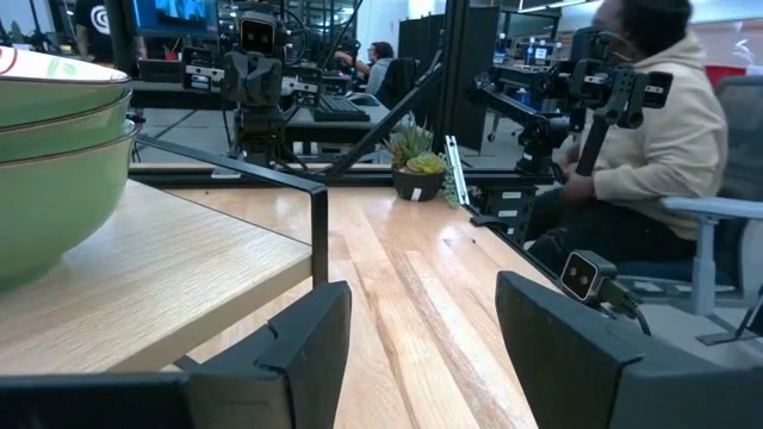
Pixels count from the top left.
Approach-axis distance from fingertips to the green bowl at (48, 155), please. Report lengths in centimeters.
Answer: 1.8 cm
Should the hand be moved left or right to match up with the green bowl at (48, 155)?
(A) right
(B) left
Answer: B
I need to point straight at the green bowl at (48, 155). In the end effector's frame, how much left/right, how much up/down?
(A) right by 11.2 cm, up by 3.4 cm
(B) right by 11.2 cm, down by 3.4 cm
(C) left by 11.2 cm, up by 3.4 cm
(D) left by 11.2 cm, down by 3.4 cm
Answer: C
